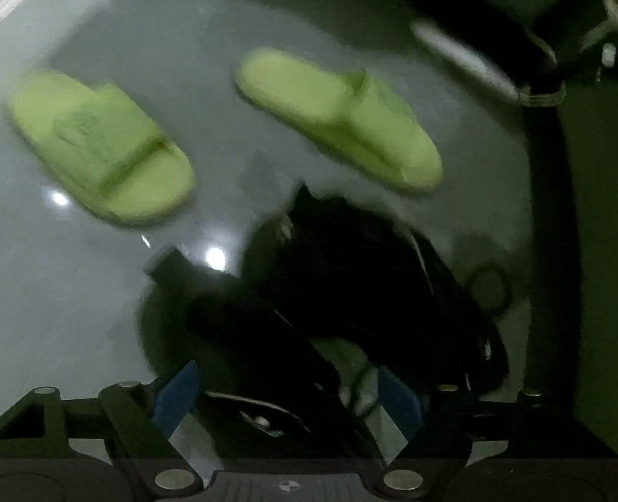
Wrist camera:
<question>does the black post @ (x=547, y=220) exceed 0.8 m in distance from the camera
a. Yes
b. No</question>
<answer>b</answer>
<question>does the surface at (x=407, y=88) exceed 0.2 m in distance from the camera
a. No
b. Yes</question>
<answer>b</answer>
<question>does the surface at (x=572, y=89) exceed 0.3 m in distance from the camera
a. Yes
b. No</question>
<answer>a</answer>
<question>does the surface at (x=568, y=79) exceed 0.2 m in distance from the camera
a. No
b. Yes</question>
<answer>b</answer>
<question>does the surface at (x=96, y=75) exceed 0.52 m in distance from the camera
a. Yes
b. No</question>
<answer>b</answer>
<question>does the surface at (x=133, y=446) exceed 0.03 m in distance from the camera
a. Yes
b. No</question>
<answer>a</answer>
